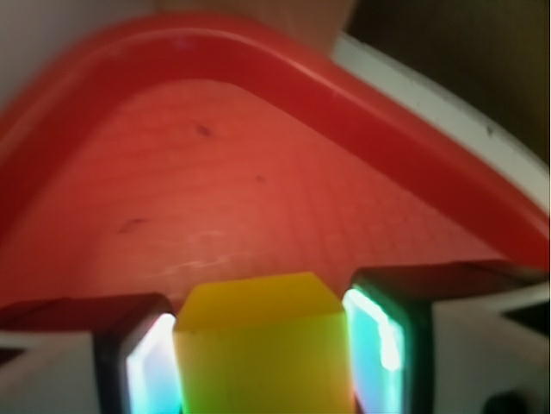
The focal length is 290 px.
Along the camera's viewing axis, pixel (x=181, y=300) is 9 cm out.
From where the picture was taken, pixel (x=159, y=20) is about 9 cm away.
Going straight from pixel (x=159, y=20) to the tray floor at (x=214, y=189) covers 6 cm.
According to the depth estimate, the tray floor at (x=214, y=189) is 10 cm from the camera.
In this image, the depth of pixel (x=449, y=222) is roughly 10 cm.
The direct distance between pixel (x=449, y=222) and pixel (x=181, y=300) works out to 10 cm.
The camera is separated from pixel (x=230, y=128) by 10 cm.
